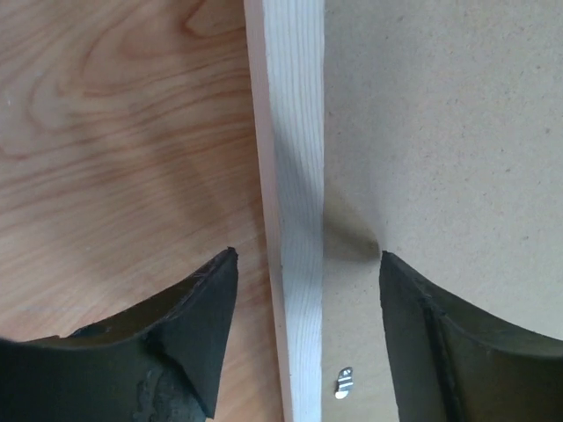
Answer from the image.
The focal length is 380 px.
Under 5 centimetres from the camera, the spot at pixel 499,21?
no

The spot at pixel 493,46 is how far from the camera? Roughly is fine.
12 centimetres

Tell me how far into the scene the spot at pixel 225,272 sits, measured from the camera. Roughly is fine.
12 centimetres

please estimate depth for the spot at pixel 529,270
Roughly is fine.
19 centimetres

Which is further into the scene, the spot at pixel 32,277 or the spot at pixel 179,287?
the spot at pixel 32,277

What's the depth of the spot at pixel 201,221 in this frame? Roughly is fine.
16 centimetres

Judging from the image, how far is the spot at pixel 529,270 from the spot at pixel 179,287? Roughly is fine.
18 centimetres

